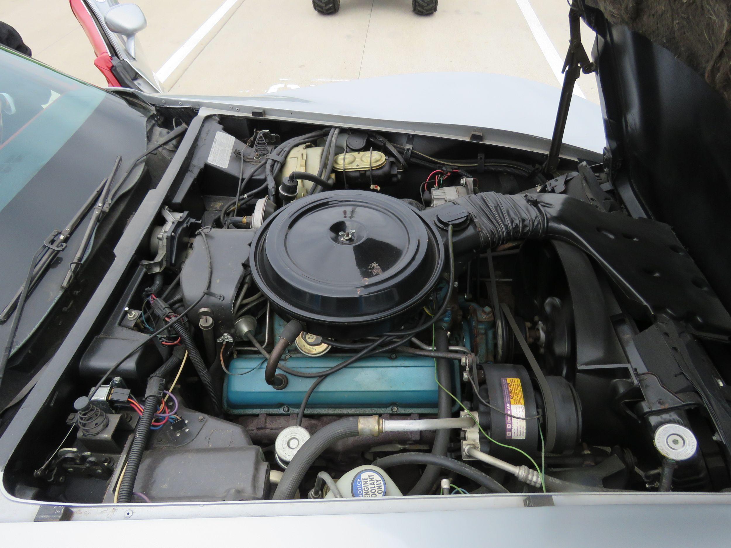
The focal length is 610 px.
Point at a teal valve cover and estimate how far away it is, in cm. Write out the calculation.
Pixel: (336, 387)
Edge pixels: (225, 389), (436, 384)
Span in pixels = sqrt((436 - 225)^2 + (389 - 384)^2) = 211 px
Real span ≈ 45.1 cm
Distance = focal length * real span / span in pixels = 610 * 45.1 / 211 = 130.4 cm
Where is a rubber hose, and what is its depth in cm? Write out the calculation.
Pixel: (441, 413)
Edge pixels: (427, 493), (445, 331)
Span in pixels = sqrt((445 - 427)^2 + (493 - 331)^2) = 163 px
Real span ≈ 32.7 cm
Distance = focal length * real span / span in pixels = 610 * 32.7 / 163 = 122.4 cm
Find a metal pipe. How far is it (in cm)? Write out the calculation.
Pixel: (426, 424)
Edge pixels: (381, 427), (474, 421)
Span in pixels = sqrt((474 - 381)^2 + (427 - 421)^2) = 93 px
Real span ≈ 17.5 cm
Distance = focal length * real span / span in pixels = 610 * 17.5 / 93 = 114.8 cm
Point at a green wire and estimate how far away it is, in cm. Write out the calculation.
Pixel: (478, 424)
Edge pixels: (431, 326), (545, 491)
Span in pixels = sqrt((545 - 431)^2 + (491 - 326)^2) = 201 px
Real span ≈ 39.9 cm
Distance = focal length * real span / span in pixels = 610 * 39.9 / 201 = 121.1 cm
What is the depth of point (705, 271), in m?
1.24
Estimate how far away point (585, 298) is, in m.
1.22
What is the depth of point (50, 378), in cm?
111.6
